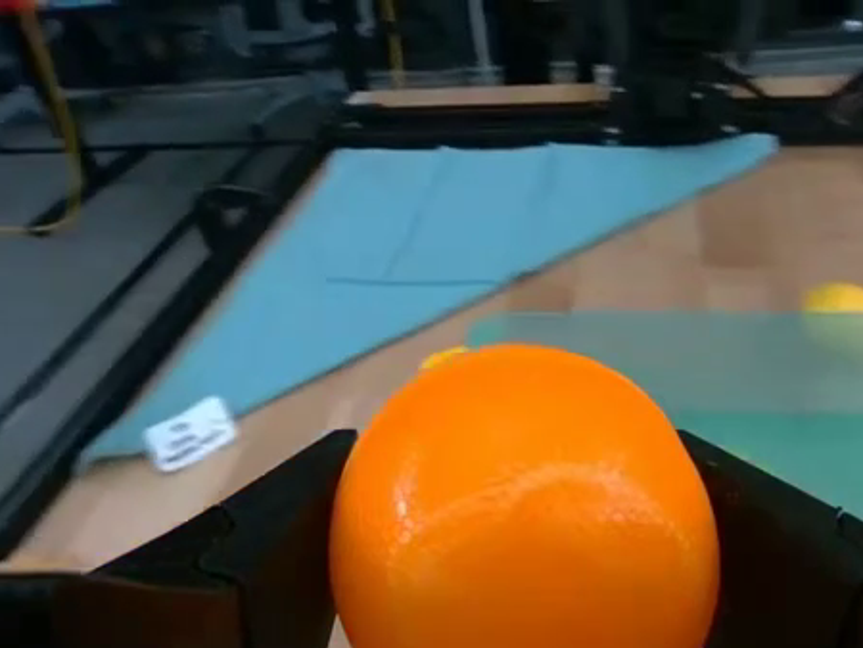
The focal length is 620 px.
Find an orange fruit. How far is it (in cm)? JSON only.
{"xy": [522, 533], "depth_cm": 7.0}
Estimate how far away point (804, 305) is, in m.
0.386
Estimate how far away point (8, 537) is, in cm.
33.7
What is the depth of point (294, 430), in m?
0.390
